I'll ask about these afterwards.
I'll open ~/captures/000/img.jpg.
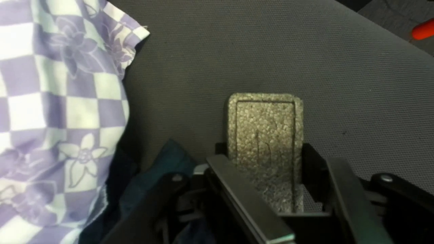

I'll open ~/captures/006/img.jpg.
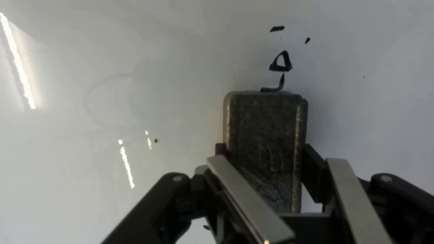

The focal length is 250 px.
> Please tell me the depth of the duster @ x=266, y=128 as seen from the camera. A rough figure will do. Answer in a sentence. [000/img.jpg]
That's 16 cm.
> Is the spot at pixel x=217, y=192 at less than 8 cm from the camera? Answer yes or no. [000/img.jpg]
No
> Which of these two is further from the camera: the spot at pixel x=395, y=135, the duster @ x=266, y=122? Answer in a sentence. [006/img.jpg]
The spot at pixel x=395, y=135 is further away.
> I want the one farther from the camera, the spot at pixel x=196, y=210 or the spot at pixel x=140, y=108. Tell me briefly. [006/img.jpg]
The spot at pixel x=140, y=108, I'd say.
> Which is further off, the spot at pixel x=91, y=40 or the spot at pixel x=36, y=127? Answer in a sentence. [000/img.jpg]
The spot at pixel x=91, y=40 is further.
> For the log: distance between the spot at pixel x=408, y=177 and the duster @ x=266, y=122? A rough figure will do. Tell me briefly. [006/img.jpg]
Just about 15 cm.
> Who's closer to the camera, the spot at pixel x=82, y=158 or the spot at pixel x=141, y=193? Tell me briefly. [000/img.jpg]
Should be the spot at pixel x=82, y=158.
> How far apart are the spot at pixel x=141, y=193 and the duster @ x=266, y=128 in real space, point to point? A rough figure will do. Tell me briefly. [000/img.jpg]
Somewhere around 10 cm.
